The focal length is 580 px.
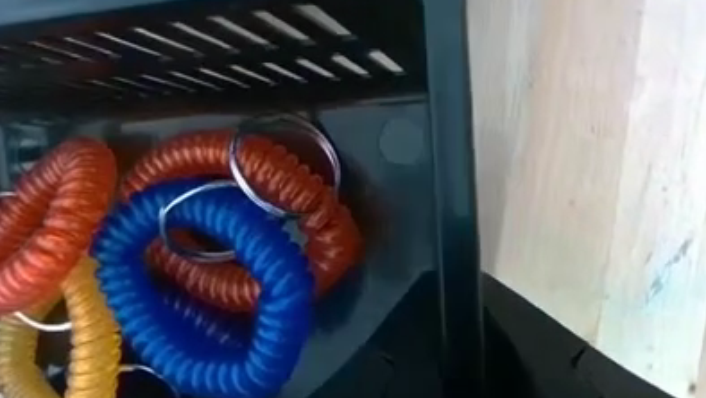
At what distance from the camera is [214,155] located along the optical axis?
0.542 feet

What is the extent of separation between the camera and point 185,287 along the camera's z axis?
168 mm

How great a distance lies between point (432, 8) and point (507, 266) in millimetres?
223

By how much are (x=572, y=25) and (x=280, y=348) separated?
21.5 centimetres

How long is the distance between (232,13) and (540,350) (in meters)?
0.07

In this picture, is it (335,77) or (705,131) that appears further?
(705,131)

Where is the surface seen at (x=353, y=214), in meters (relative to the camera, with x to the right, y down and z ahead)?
(0.001, 0.005, 0.177)

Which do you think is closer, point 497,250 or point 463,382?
point 463,382

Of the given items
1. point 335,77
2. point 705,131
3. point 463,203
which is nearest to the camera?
point 463,203

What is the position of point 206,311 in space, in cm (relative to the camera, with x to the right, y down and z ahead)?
(-4.1, 3.1, 16.7)

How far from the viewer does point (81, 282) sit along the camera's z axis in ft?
0.56

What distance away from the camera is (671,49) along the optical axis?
25.9 cm

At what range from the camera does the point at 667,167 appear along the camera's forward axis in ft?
0.85

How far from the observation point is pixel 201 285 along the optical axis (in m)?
0.17

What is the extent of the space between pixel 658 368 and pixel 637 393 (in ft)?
0.77

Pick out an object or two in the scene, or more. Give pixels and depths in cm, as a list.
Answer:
- black slotted plastic basket (271, 25): 11.0 cm

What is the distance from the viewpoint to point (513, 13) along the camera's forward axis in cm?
28.3

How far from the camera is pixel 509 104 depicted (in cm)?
28.3
